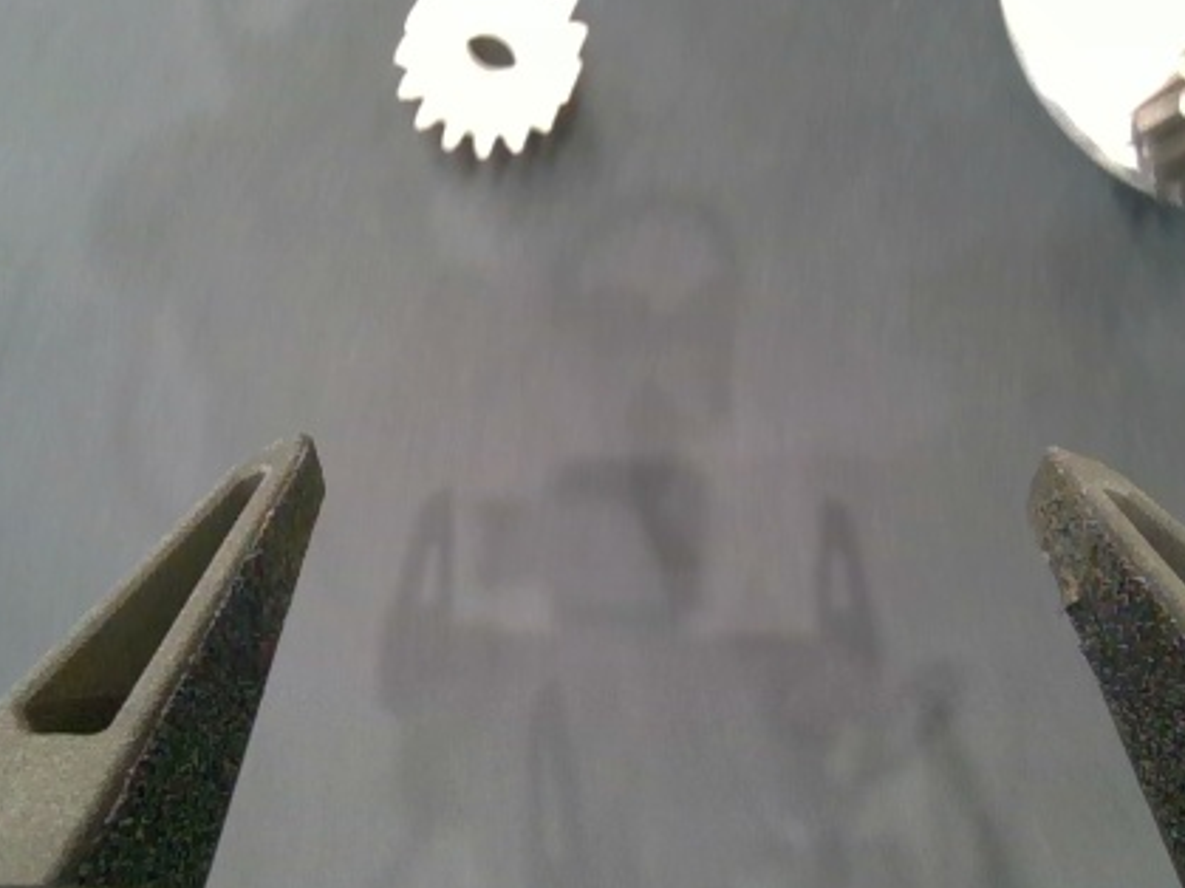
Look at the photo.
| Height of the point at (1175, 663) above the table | 0.158 m |
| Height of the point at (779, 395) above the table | 0.000 m |
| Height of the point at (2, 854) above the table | 0.180 m |
